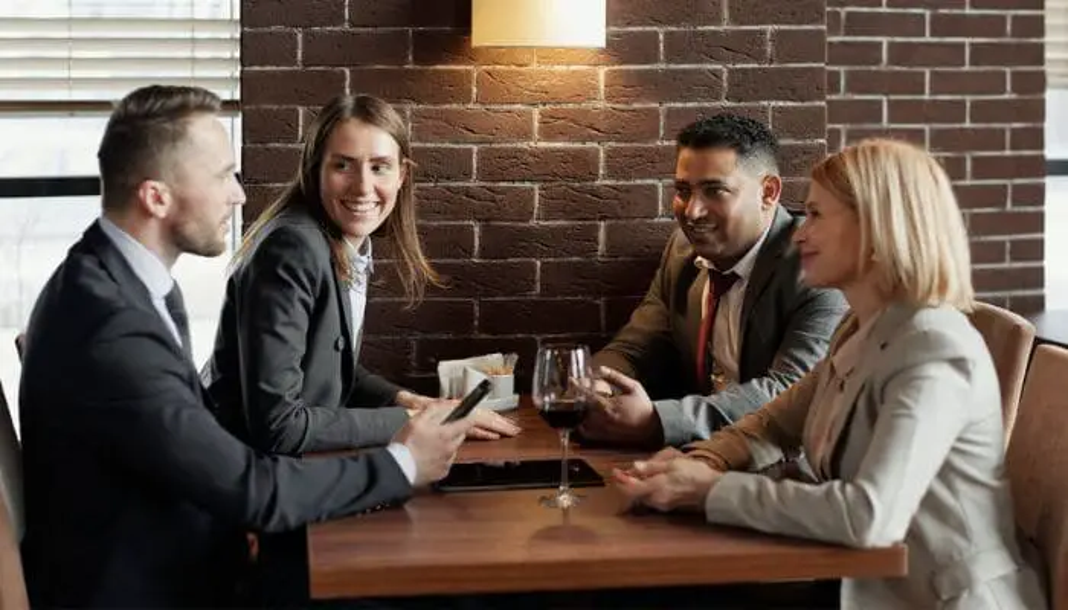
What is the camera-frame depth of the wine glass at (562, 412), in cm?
231.2
